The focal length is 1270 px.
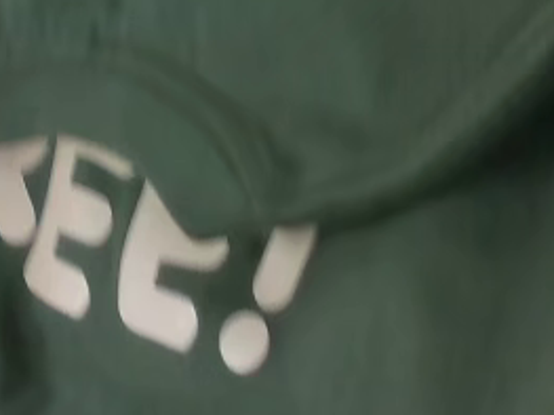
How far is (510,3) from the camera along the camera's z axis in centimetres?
27.8

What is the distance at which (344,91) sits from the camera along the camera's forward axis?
29.9cm

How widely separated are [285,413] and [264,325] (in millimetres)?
22

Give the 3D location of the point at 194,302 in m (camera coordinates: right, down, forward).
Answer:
(-0.021, 0.024, 0.322)

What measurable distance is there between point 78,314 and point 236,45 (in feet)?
0.28

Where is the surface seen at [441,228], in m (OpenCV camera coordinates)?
(0.035, 0.004, 0.281)

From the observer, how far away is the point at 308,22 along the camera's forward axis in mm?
308

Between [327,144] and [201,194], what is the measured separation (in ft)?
0.12

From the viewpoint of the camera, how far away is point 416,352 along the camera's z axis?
0.27m

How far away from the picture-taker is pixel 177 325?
32.4 cm

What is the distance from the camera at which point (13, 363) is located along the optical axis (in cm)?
35.4

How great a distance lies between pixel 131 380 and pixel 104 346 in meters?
0.01

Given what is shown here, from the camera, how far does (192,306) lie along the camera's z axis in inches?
12.68

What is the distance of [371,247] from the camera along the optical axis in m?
0.29

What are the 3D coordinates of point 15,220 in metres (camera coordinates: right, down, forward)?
(-0.077, 0.004, 0.369)

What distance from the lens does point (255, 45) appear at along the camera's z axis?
0.32 m

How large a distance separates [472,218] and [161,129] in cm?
9.1

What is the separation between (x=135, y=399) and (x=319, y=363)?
0.06m
